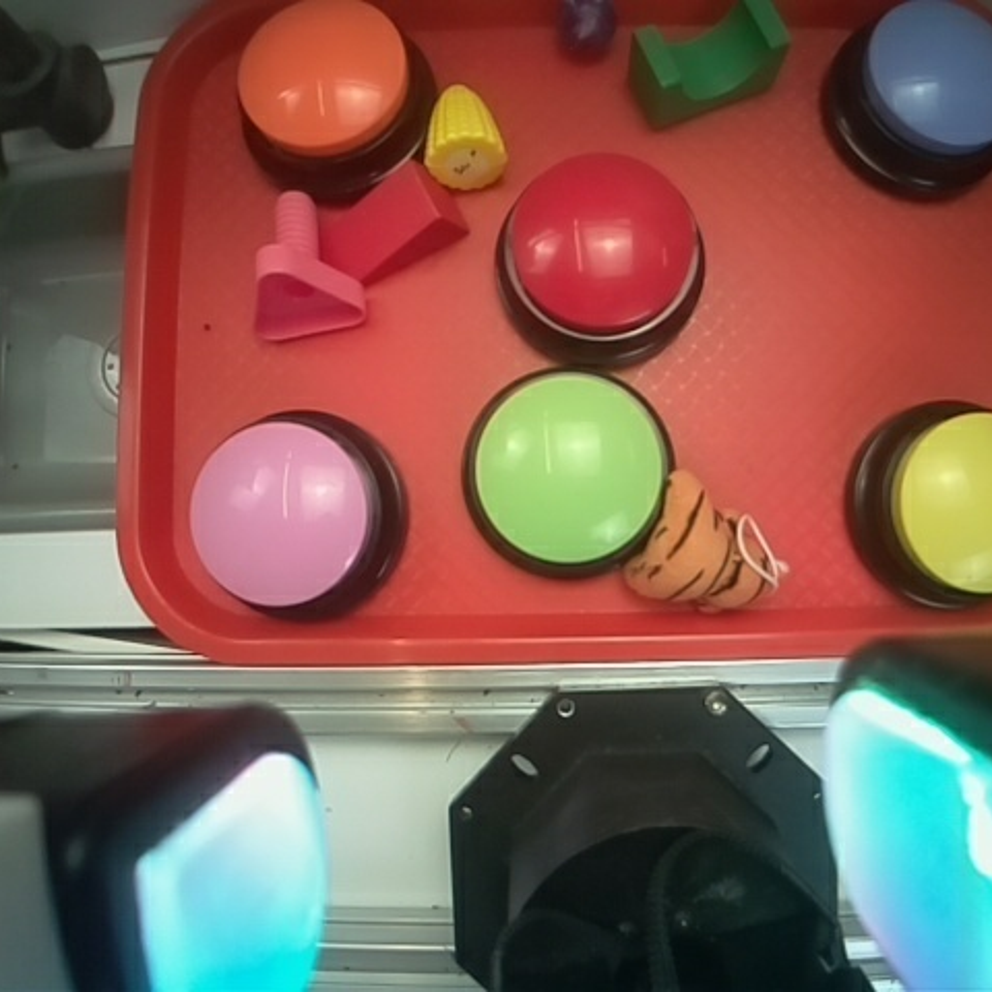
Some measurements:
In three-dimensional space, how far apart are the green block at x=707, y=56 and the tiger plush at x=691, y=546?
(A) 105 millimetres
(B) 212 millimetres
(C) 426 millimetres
B
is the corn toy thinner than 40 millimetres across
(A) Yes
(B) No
A
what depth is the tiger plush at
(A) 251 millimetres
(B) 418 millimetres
A
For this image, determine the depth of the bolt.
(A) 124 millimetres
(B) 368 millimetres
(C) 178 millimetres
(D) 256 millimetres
D
